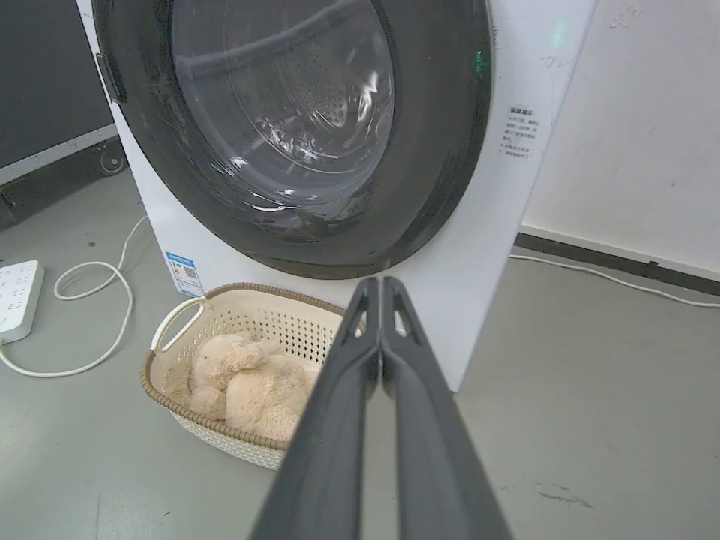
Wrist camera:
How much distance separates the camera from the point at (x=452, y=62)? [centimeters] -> 30.5 cm
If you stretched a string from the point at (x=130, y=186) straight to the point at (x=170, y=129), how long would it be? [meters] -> 0.880 m
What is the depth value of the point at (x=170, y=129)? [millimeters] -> 502 mm
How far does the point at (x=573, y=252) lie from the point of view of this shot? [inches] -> 37.3 in
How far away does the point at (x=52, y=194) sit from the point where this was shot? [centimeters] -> 117.5 cm
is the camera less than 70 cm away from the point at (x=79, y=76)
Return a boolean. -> False
